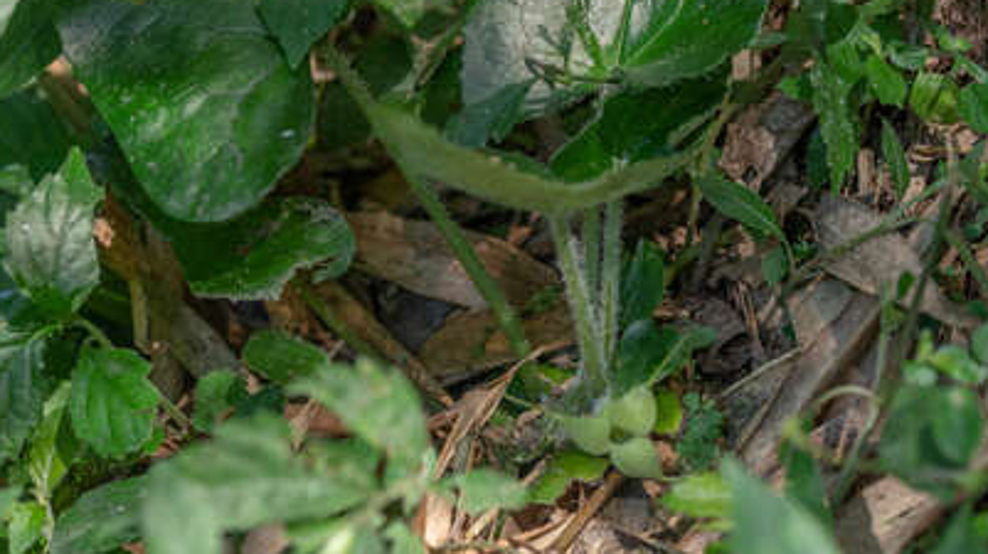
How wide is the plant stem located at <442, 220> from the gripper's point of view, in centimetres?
0.5 cm
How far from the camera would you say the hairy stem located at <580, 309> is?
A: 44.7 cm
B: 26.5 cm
A
